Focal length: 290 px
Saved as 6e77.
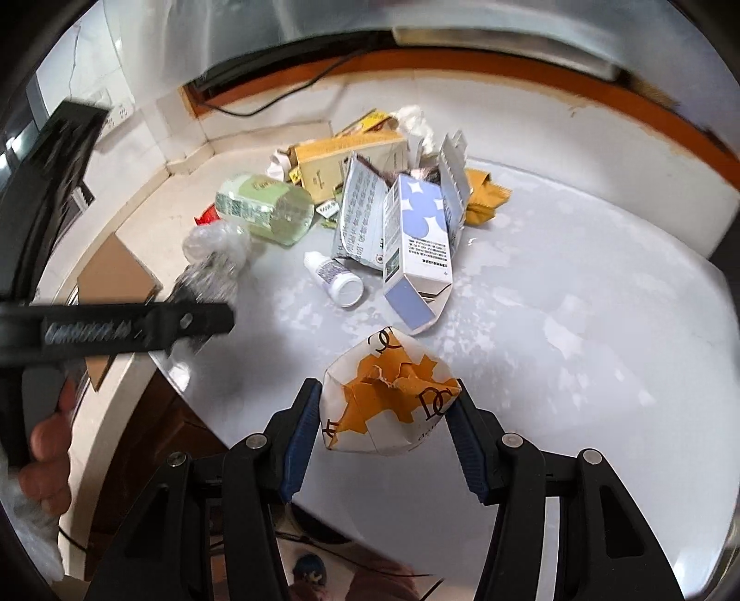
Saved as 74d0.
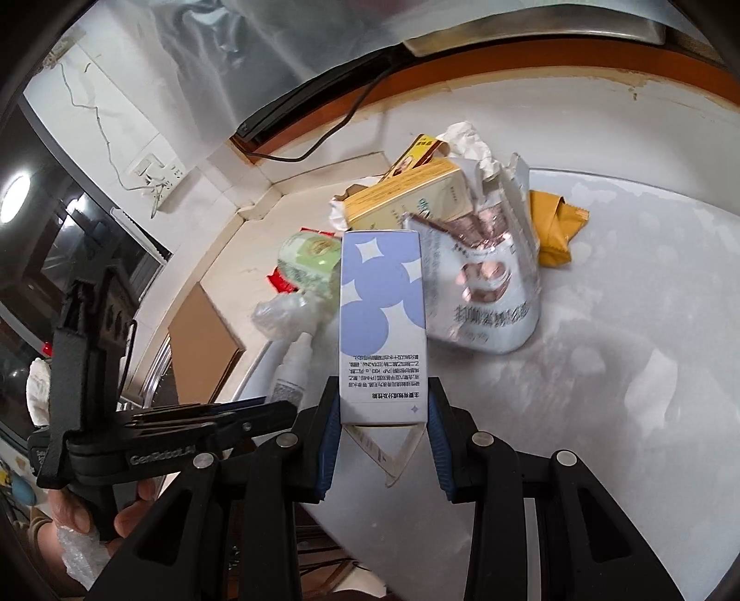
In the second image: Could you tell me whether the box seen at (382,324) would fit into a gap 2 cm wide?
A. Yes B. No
B
